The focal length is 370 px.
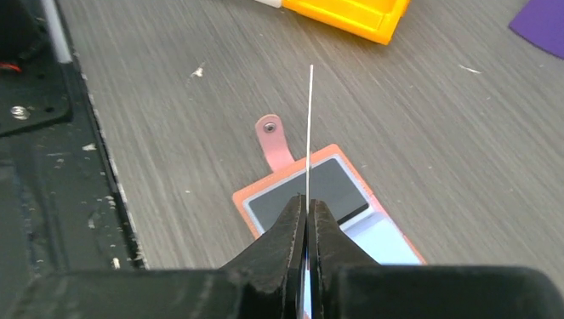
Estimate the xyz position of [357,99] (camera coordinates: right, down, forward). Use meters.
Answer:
(0.077, -0.060, 0.365)

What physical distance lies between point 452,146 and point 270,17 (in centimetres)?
24.2

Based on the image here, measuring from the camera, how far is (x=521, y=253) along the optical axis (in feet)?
0.956

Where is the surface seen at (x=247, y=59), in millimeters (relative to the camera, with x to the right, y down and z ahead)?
(-34, -103, 385)

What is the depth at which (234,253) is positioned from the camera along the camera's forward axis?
0.283 m

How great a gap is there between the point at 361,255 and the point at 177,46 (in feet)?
1.166

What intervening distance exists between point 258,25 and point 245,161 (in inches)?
6.79

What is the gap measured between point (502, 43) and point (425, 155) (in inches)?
8.13

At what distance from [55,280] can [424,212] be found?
0.309 metres

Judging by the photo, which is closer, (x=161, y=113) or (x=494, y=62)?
(x=161, y=113)

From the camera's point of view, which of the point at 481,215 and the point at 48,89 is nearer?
the point at 481,215

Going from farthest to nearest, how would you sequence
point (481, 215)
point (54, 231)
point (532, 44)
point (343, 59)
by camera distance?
point (532, 44) → point (343, 59) → point (481, 215) → point (54, 231)

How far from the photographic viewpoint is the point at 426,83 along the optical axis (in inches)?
15.01

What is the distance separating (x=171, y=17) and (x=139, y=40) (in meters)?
0.046

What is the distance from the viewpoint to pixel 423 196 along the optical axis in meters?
0.314

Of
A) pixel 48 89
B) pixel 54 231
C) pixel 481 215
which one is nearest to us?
pixel 54 231

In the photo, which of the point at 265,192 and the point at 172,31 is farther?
the point at 172,31

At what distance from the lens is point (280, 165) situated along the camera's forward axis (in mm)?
320

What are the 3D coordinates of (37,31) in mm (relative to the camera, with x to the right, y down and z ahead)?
(-224, -117, 357)

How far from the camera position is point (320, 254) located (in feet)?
0.283

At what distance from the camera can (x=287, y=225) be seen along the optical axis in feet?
0.362

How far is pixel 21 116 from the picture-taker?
1.067 ft

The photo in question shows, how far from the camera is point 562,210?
313 mm
